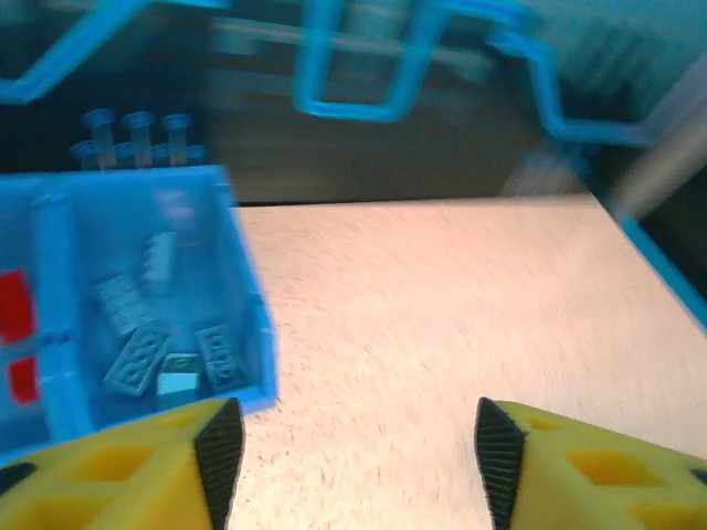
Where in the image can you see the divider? (x=55, y=309)
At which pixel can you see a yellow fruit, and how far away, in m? No yellow fruit visible.
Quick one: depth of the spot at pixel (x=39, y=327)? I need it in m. 0.30
